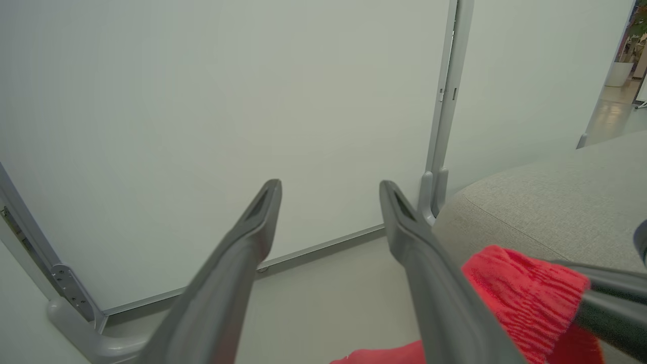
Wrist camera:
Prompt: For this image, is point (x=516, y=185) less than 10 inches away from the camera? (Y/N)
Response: N

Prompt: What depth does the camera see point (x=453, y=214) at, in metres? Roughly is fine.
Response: 0.51 metres

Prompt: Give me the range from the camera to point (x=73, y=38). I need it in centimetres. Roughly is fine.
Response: 35 centimetres

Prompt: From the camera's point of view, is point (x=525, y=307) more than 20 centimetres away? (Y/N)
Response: N

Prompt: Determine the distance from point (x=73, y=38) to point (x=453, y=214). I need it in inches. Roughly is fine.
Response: 29 inches

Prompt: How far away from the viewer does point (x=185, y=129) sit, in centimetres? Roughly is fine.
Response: 47 centimetres

